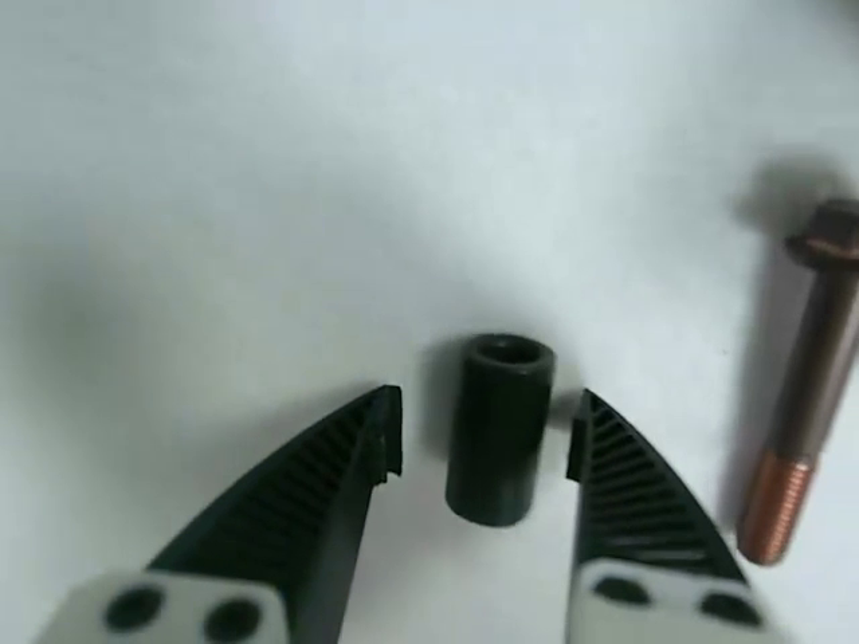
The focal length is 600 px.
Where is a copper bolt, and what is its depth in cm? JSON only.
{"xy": [804, 444], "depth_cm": 12.2}
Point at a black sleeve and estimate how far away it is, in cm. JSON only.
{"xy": [499, 427], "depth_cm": 12.0}
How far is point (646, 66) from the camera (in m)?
0.107
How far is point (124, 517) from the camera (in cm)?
14.4
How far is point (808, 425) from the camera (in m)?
0.120
